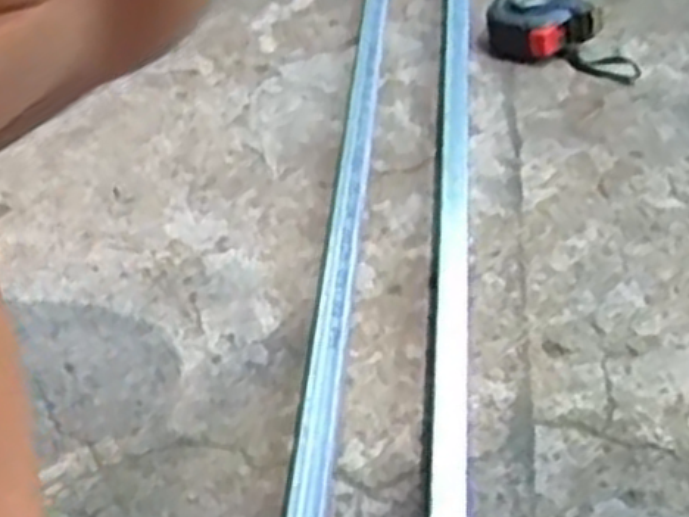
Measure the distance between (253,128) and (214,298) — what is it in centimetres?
20.2

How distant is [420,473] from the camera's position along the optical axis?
1.933 ft

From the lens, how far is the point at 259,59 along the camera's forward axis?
95.7cm

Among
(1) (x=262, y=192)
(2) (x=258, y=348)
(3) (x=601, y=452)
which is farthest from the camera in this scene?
(1) (x=262, y=192)

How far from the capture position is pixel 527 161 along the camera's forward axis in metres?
0.806

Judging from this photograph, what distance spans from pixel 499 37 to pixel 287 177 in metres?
0.251

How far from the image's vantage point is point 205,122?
877 mm

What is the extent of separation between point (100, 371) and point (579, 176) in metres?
0.384

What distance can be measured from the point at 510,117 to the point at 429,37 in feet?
0.445

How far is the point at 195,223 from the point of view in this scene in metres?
0.778

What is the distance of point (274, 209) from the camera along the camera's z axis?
0.788m

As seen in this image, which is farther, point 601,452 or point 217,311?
point 217,311

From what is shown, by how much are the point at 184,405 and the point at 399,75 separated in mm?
403

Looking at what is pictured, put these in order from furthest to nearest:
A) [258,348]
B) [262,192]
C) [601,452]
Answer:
[262,192] → [258,348] → [601,452]

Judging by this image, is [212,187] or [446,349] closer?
[446,349]

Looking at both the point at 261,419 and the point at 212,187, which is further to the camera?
the point at 212,187

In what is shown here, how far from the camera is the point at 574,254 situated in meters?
0.729

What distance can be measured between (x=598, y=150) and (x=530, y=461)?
317 mm

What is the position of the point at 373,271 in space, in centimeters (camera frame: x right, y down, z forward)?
(2.0, 0.9, 73.4)

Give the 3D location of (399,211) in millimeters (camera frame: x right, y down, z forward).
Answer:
(41, -35, 773)

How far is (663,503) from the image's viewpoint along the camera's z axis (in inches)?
22.33

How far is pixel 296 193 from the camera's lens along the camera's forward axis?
0.800 m

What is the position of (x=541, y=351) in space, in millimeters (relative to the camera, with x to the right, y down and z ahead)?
(124, 59, 663)
